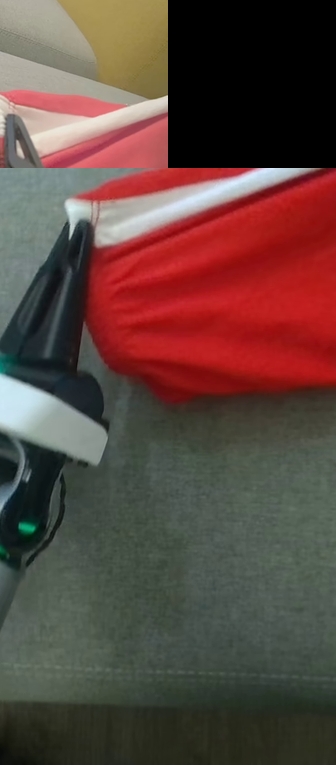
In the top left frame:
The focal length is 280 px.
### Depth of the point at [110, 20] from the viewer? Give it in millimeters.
774 millimeters.

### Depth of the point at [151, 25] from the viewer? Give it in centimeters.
The point at [151, 25] sits about 70 centimeters away.

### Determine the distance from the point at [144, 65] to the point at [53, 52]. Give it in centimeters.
Best guess: 23 centimeters.

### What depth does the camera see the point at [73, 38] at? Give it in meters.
0.66 meters.

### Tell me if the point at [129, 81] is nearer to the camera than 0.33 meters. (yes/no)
no

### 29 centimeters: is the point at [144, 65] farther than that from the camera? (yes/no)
yes

